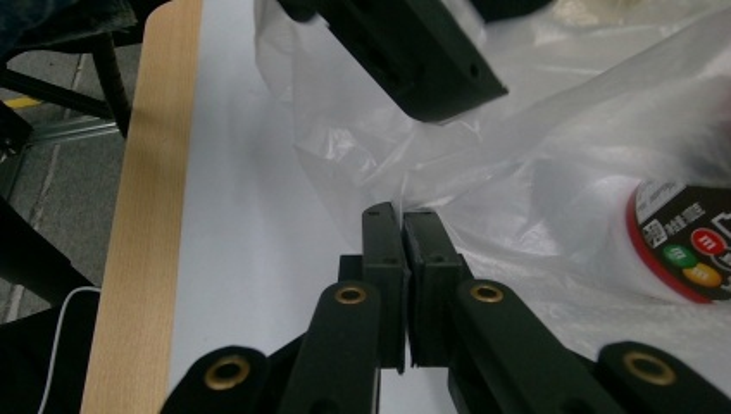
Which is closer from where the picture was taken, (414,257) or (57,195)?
(414,257)

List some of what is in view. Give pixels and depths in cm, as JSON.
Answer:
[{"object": "bag", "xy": [449, 185], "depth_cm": 16.7}, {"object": "tub", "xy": [688, 247], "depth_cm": 12.5}]

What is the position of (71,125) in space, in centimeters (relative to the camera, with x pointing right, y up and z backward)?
(-89.1, 24.8, -112.9)

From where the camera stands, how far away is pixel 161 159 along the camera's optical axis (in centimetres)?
20.7

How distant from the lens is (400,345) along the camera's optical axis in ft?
0.25

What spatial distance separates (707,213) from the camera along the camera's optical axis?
116 millimetres

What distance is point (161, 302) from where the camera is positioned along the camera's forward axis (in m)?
0.16

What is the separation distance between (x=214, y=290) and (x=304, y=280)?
0.04 m

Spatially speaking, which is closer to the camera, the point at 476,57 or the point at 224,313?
the point at 476,57

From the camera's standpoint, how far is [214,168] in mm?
183

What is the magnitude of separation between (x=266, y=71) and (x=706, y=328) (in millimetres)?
227

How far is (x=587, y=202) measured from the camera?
0.497ft

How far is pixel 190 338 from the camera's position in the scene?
14.2cm

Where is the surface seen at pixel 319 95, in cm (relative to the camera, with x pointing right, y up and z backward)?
(-2.1, 5.3, -17.8)

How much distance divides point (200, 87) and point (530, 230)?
18.9 cm

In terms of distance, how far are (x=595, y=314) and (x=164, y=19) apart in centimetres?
33.3

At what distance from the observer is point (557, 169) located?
161 mm

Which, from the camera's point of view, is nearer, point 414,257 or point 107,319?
point 414,257
